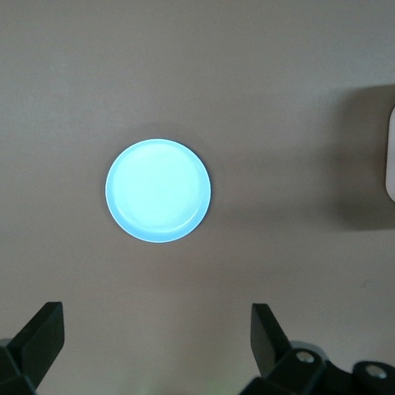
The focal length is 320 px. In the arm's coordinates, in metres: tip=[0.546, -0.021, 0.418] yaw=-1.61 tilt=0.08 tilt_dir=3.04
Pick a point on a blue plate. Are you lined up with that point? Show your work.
Blue plate: at (159, 192)
Spot straight below the gripper: (172, 195)
Error right in the picture ≈ -0.024 m
Error up in the picture ≈ 0.007 m
Picture right, in the arm's axes = (cos(yaw), sin(yaw)) = (cos(-1.61), sin(-1.61)) = (-0.039, -0.999)
Picture up, in the arm's axes = (-sin(yaw), cos(yaw)) = (0.999, -0.039)
Move = error right · picture right + error up · picture up = -0.024 · (-0.039, -0.999) + 0.007 · (0.999, -0.039) = (0.008, 0.024) m
Target = tip + move = (0.546, -0.021) + (0.008, 0.024) = (0.554, 0.003) m
Length of the move = √(0.008² + 0.024²) = 0.025 m
Lined up (within 0.02 m)? 0.025 ≥ 0.02, so no
